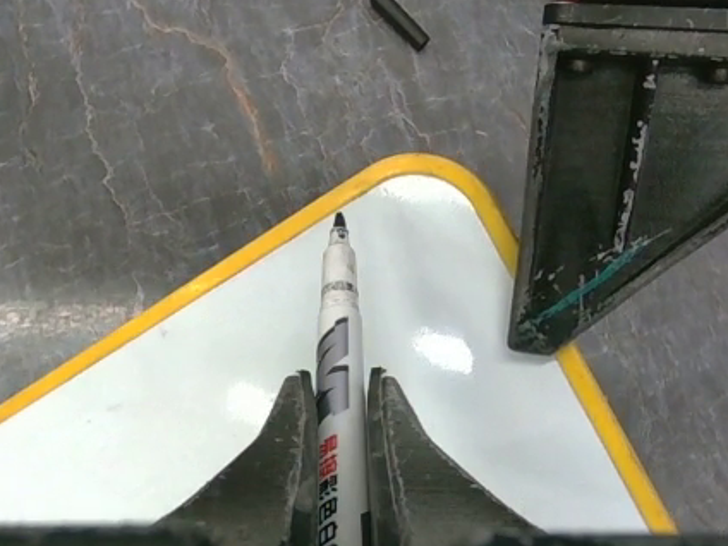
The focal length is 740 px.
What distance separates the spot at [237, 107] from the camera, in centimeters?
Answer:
Around 41.5 cm
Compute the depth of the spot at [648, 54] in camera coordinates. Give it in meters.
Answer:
Around 0.158 m
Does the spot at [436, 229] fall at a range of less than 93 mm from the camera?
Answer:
No
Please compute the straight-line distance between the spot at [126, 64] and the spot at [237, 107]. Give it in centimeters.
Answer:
Around 6.3 cm
